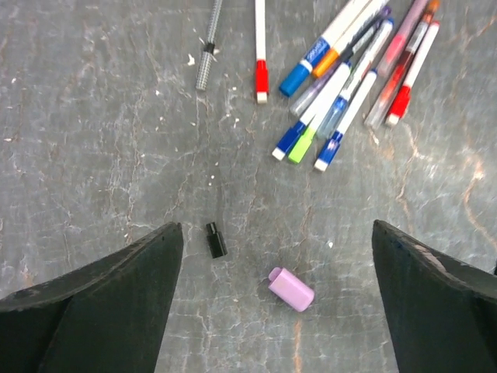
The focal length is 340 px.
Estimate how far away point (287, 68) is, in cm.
33.2
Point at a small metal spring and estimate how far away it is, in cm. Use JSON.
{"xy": [207, 54], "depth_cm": 32.3}
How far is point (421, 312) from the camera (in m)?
0.097
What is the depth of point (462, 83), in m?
0.331
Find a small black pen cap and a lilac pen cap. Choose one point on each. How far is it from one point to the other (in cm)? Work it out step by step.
Small black pen cap: at (216, 241), depth ≈ 31.8 cm
Lilac pen cap: at (287, 287), depth ≈ 30.8 cm
Difference in the image plane ≈ 7.9 cm
Depth difference = 31.8 - 30.8 = 1.0 cm
Distance = √(difference in the image plane² + depth difference²) = √(7.9² + 1.0²) = 8.0 cm
